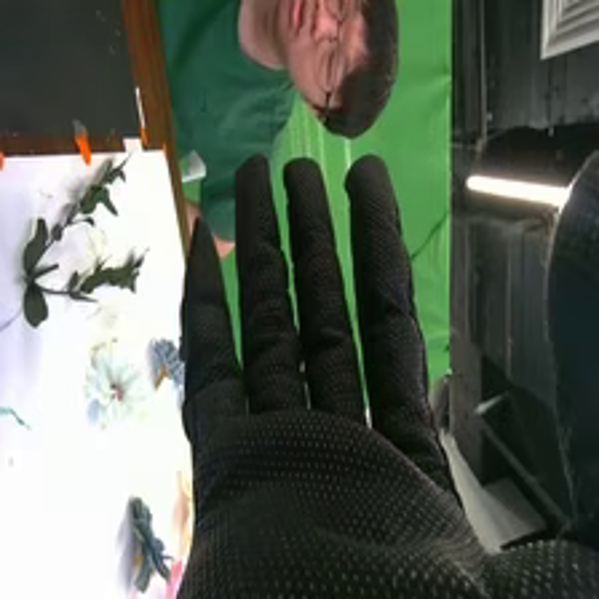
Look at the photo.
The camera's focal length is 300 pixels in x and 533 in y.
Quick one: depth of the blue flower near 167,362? 29.4 centimetres
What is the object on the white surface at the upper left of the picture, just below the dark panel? It is a sprig with dark green leaves.
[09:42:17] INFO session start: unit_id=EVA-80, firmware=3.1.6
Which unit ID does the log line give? EVA-80
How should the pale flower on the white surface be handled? Grip it lightly by its base or stem so the petals aren't crushed or bent.
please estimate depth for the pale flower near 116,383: 23.2 centimetres
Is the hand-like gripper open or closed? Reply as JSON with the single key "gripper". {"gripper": "open"}
